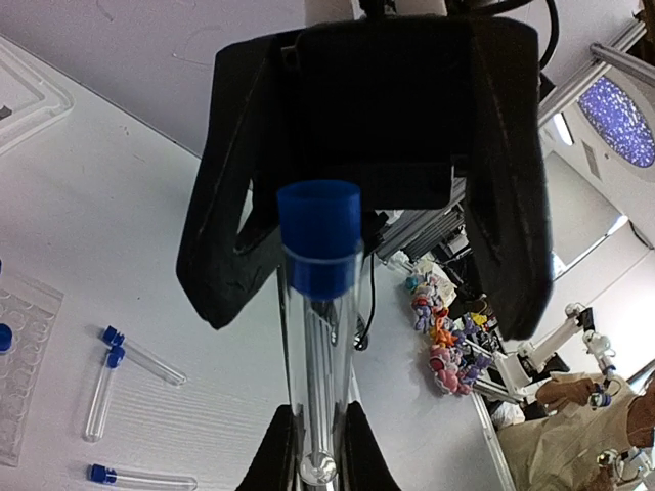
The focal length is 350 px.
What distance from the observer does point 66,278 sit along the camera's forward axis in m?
0.26

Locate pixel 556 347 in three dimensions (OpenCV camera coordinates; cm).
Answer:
(70.2, 31.7, 82.8)

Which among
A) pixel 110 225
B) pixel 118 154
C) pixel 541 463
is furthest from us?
pixel 541 463

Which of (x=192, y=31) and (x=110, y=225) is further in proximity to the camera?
(x=192, y=31)

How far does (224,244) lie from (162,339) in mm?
279

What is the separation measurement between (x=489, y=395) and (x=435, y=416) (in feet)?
1.25

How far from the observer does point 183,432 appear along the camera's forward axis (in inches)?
9.83

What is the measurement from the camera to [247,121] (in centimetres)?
7.9

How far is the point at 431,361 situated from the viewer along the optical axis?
63.2 cm

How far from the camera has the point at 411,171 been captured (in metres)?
0.12

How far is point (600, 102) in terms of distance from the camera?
2.22 metres

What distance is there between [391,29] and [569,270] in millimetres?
5026

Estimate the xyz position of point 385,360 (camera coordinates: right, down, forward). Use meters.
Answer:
(0.111, 0.198, 0.542)

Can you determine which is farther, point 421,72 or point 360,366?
point 360,366

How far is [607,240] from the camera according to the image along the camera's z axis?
3572 mm

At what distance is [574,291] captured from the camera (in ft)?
12.18

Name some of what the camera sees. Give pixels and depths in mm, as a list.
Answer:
- blue-capped tube (319,348): 56 mm
- cap (319,220): 47 mm

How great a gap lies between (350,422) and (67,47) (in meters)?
0.64
